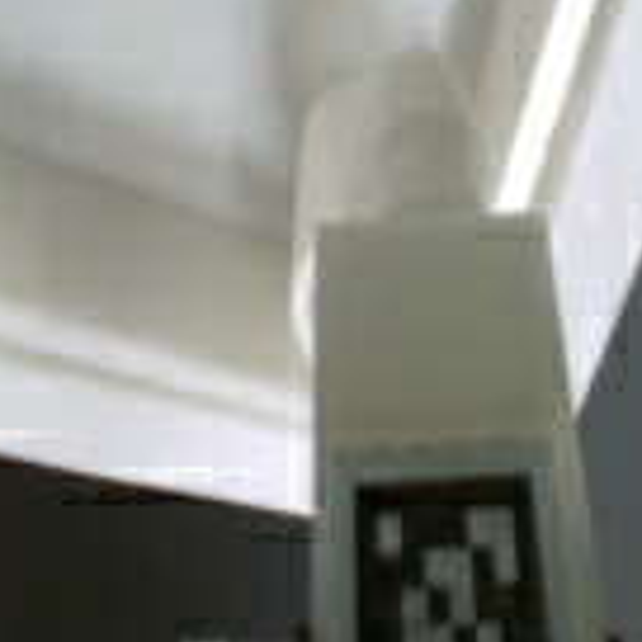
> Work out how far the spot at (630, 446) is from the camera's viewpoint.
The distance from the camera to the spot at (630, 446) is 8.7 inches.
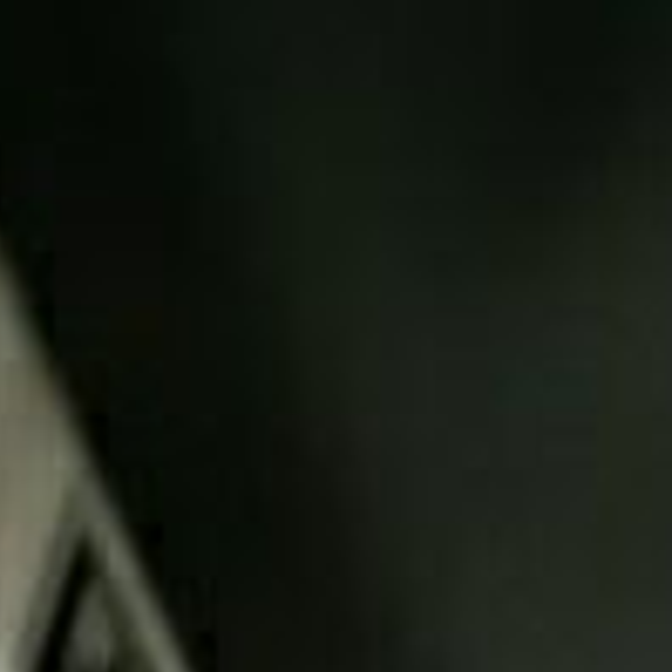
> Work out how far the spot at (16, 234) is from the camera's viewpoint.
The distance from the camera to the spot at (16, 234) is 4.9 inches.
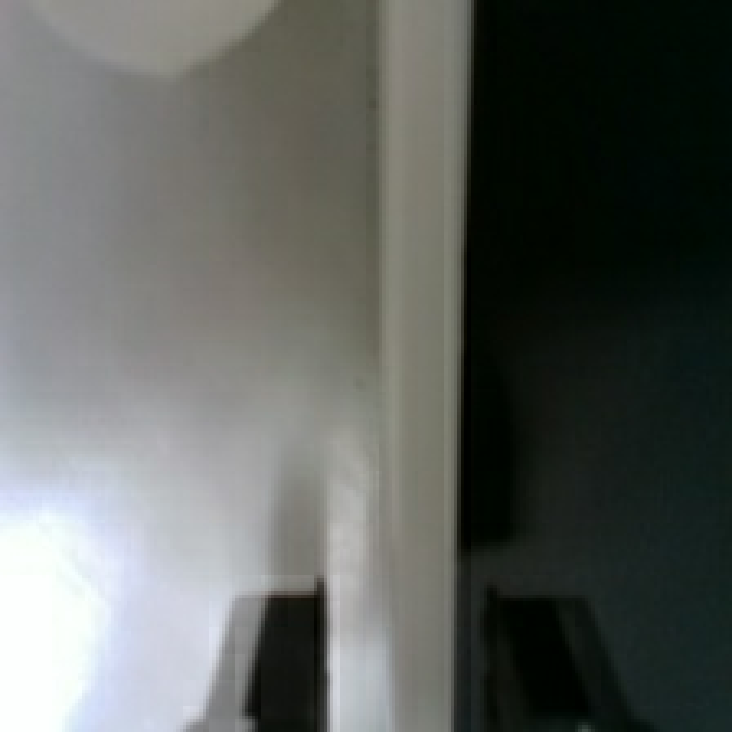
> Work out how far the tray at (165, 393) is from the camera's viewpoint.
The distance from the camera to the tray at (165, 393) is 3.3 inches.
